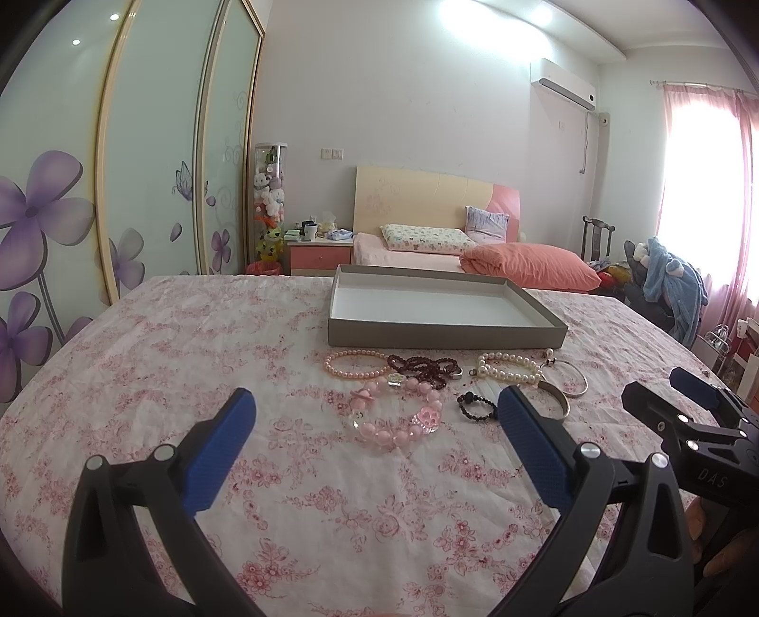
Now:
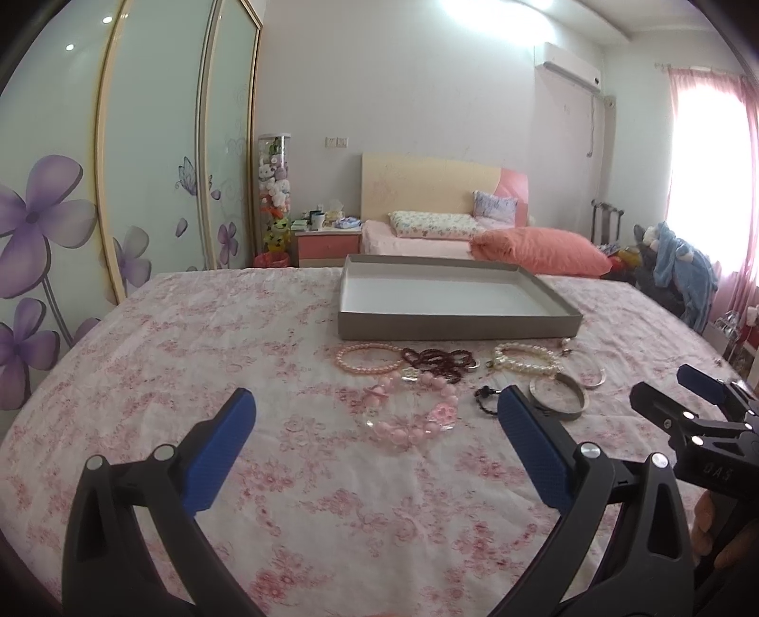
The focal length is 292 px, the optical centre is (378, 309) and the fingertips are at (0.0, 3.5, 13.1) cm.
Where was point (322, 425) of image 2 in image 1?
[309, 426]
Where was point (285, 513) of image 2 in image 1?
[273, 508]
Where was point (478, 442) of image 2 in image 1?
[461, 445]
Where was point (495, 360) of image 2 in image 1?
[479, 369]
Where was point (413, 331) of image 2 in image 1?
[401, 339]
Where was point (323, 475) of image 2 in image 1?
[310, 473]
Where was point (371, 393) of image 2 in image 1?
[357, 396]
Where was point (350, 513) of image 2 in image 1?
[335, 510]
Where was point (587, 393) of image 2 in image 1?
[569, 401]
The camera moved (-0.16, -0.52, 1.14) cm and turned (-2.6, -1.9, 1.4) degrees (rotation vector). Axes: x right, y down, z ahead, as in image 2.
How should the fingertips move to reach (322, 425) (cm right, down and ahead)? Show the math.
Same point in image 1: (309, 426)
Lens distortion: small
Corrected for the turn = (309, 426) rotated by (2.6, 1.9, -1.4) degrees = (323, 412)
Shift in y = 412 − 425 = -13 px
Pixels from centre = 412 − 309 = 103 px
Depth = (focal length × move down − pixels from centre × move ahead) ÷ shift = (292 × (-0.52) − 103 × 1.14) ÷ (-13) = (-151.84 − 117.42) ÷ (-13) = -269.26 ÷ (-13) = 20.7 cm
Right of the camera ≈ -4.2 cm
Down from the camera ≈ 8.8 cm
Offset = (right, down, depth) − fingertips = (-4.2, 8.8, 20.7) − (0.0, 3.5, 13.1) = (-4.2, 5.3, 7.6) cm
Between the fingers? no
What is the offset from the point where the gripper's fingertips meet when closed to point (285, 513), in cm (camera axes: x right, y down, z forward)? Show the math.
Same point in image 1: (273, 508)
Lens distortion: significant, but it mostly cancels in the depth
Corrected for the turn = (273, 508) rotated by (2.6, 1.9, -1.4) degrees = (291, 489)
Shift in y = 489 − 513 = -24 px
Pixels from centre = 489 − 309 = 180 px
Depth = (focal length × move down − pixels from centre × move ahead) ÷ shift = (292 × (-0.52) − 180 × 1.14) ÷ (-24) = (-151.84 − 205.2) ÷ (-24) = -357.04 ÷ (-24) = 14.9 cm
Right of the camera ≈ -6.0 cm
Down from the camera ≈ 13.3 cm
Offset = (right, down, depth) − fingertips = (-6.0, 13.3, 14.9) − (0.0, 3.5, 13.1) = (-6.0, 9.8, 1.8) cm
Between the fingers? no
